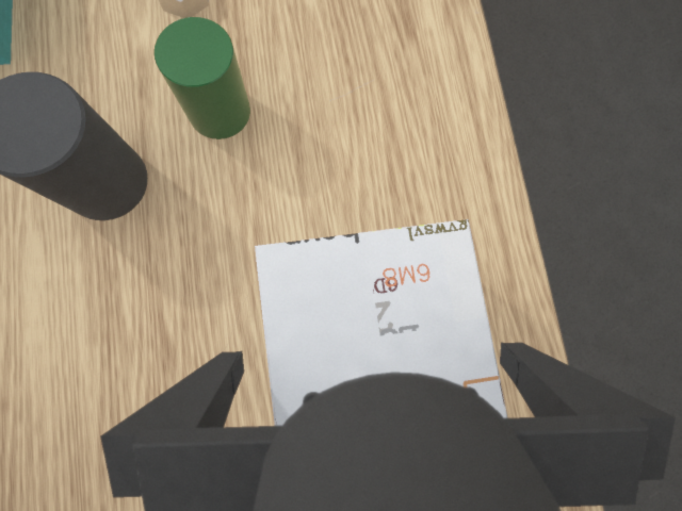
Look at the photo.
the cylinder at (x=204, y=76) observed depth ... 18.4 cm.
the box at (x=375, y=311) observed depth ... 16.1 cm.
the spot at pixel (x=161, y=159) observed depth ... 23.0 cm.
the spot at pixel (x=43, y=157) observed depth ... 16.0 cm.
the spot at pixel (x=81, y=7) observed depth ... 24.3 cm.
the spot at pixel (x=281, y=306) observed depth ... 16.0 cm.
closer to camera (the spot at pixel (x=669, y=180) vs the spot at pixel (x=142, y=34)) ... The spot at pixel (x=142, y=34).
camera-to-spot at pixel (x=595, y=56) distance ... 99.5 cm.
